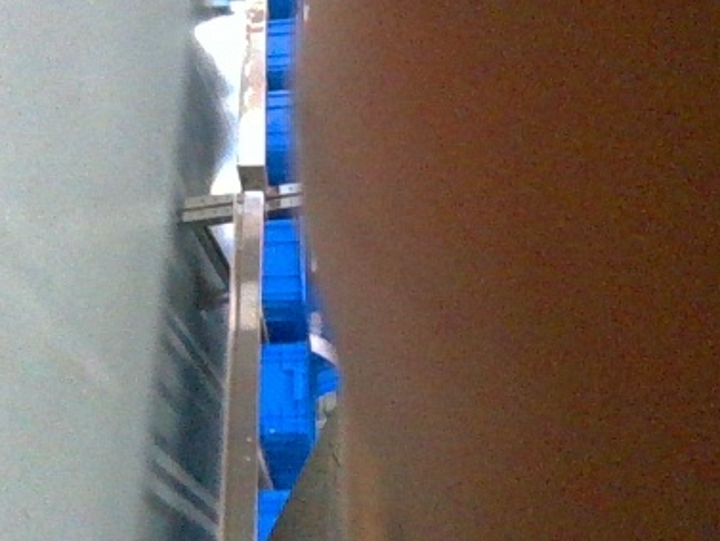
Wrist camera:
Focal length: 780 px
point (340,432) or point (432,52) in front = point (432,52)
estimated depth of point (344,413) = 7.7 centimeters
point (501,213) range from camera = 4.7 centimeters
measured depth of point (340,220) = 6.1 centimeters
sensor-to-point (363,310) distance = 5.9 centimeters
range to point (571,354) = 4.6 centimeters
